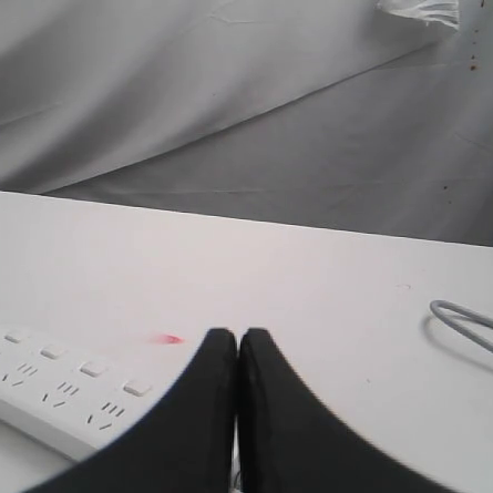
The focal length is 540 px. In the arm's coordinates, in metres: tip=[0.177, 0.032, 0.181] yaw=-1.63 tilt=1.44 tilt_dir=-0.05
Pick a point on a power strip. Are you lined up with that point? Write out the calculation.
Power strip: pixel (44, 388)
Spot straight below the gripper: below the picture
Error right in the picture ≈ -0.131 m
Error up in the picture ≈ 0.199 m
Picture right, in the arm's axes = (cos(yaw), sin(yaw)) = (cos(-1.63), sin(-1.63)) = (-0.059, -0.998)
Picture up, in the arm's axes = (-sin(yaw), cos(yaw)) = (0.998, -0.059)
Move = error right × picture right + error up × picture up = -0.131 × (-0.059, -0.998) + 0.199 × (0.998, -0.059) = (0.206, 0.119) m
New position = tip + move = (0.177, 0.032) + (0.206, 0.119) = (0.383, 0.151) m
Distance to move = √(0.206² + 0.119²) = 0.238 m
Lined up (within 0.02 m)? 0.238 ≥ 0.02, so no
